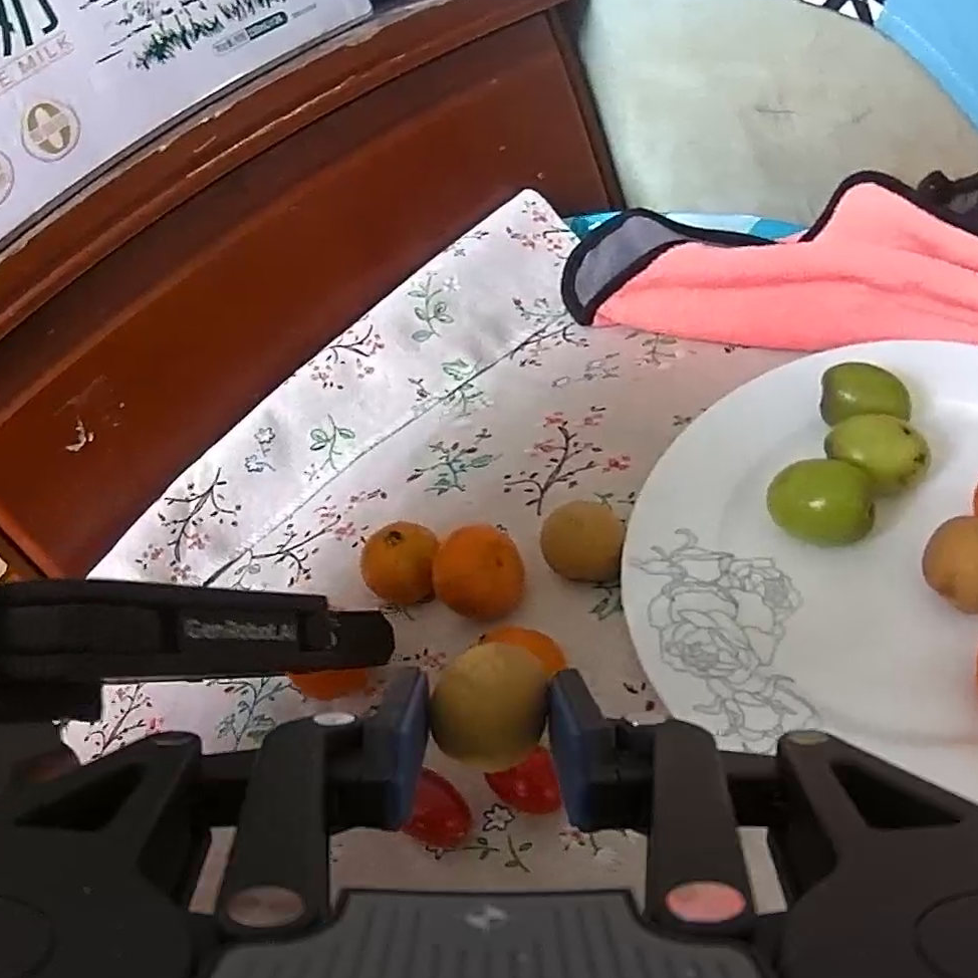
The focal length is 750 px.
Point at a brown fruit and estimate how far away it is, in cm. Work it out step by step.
Location: (580, 539)
Edges: (540, 541), (624, 541)
Size in pixels = 624 − 540 = 84 px
Physical size ≈ 2.9 cm
Distance = focal length × physical size / size in pixels = 750 × 2.9 / 84 = 25.9 cm
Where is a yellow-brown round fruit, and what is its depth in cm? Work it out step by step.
Location: (485, 712)
Edges: (470, 765), (510, 644)
Size in pixels = √((510 − 470)² + (765 − 644)²) = 127 px
Physical size ≈ 2.3 cm
Distance = focal length × physical size / size in pixels = 750 × 2.3 / 127 = 13.6 cm
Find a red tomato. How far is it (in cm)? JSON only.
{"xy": [441, 816], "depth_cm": 20.3}
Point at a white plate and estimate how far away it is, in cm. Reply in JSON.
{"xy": [764, 635], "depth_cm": 21.3}
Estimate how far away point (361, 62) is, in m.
0.328
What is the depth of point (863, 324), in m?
0.287
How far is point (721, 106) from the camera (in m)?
0.386
